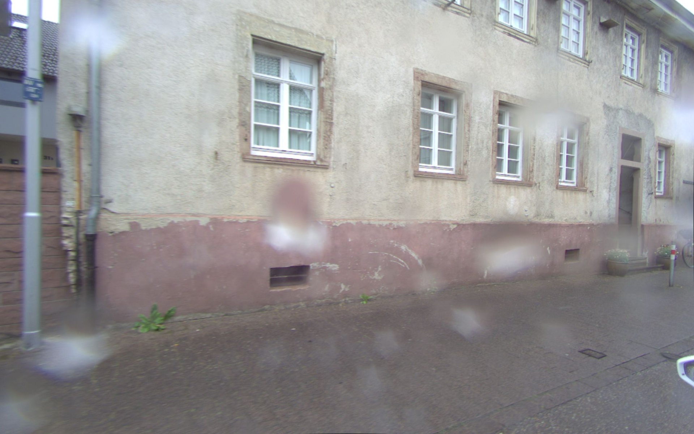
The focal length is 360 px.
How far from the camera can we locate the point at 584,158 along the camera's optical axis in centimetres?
862

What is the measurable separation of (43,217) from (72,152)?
0.70 meters

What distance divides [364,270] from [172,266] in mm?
2687

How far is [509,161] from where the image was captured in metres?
7.94

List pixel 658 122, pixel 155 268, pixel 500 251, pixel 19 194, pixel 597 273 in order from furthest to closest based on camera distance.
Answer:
pixel 658 122 → pixel 597 273 → pixel 500 251 → pixel 155 268 → pixel 19 194

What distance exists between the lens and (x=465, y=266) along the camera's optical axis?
664 cm

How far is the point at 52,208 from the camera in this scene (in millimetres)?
3700

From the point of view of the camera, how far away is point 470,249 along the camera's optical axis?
6.62 meters

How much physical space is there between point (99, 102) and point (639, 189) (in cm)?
1275

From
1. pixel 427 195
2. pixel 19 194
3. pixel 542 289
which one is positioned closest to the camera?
pixel 19 194

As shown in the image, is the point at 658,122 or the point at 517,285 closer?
the point at 517,285

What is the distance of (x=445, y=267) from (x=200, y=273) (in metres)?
4.10

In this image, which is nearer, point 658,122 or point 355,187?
point 355,187

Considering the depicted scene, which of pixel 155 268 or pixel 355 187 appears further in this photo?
pixel 355 187

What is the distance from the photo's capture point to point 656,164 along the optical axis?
11248 mm

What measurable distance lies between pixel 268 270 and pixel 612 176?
369 inches

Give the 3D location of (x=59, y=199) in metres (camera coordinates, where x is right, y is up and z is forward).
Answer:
(-3.04, 0.20, 3.73)

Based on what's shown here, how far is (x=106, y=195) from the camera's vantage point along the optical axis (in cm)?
392

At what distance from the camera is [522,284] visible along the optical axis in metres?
7.16

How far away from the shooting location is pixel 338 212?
5.32 m

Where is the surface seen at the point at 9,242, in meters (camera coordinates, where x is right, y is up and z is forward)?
(-3.37, -0.22, 3.52)

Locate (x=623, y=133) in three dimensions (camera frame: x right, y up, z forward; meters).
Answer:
(7.48, 2.27, 9.71)

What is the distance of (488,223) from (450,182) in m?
1.20
